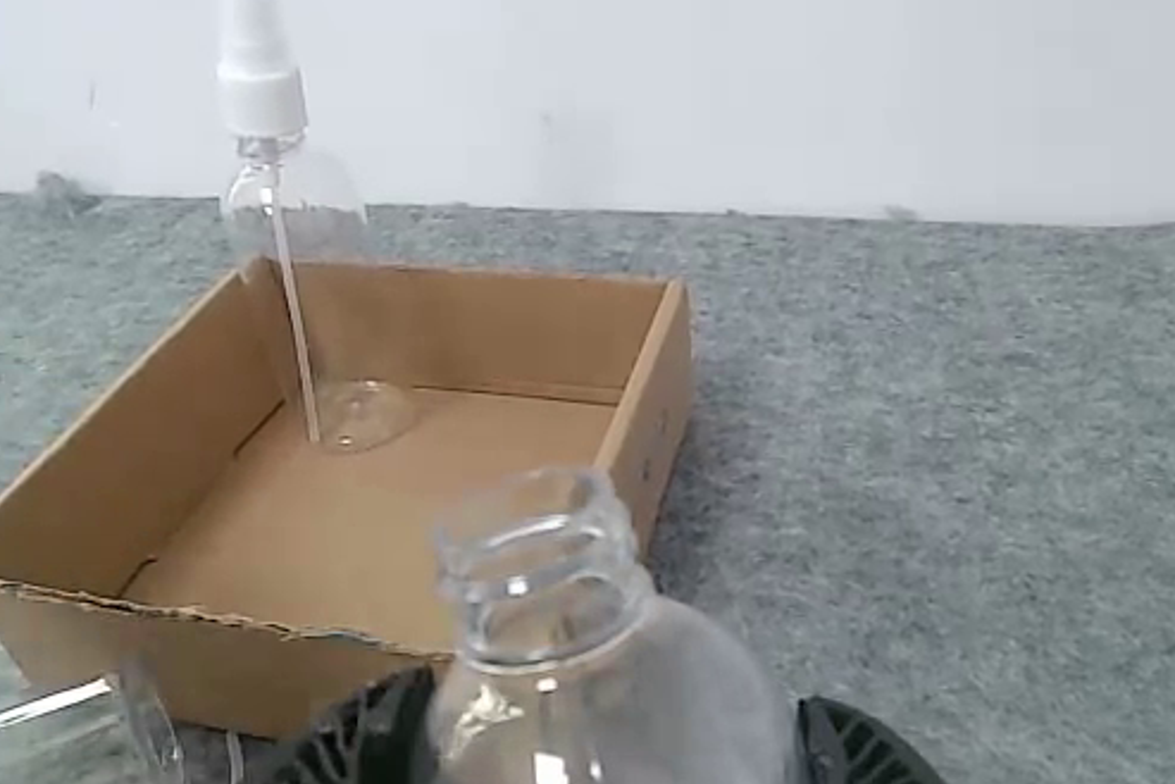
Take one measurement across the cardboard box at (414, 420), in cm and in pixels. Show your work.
True size ≈ 21.6 cm
Edges: (12, 656), (654, 281)
Apparent size = √((654 − 12)² + (656 − 281)²) = 743 px
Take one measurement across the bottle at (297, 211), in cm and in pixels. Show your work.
True size ≈ 4.1 cm
Edges: (230, 233), (355, 193)
Apparent size = √((355 − 230)² + (233 − 193)²) = 131 px
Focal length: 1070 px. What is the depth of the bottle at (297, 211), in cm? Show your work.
Depth = focal length × true size / apparent size = 1070 × 4.1 / 131 = 33.5 cm
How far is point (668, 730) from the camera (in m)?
0.114
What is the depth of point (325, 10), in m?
0.459
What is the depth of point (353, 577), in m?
0.340
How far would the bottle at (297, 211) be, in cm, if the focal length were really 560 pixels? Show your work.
Depth = focal length × true size / apparent size = 560 × 4.1 / 131 = 17.5 cm
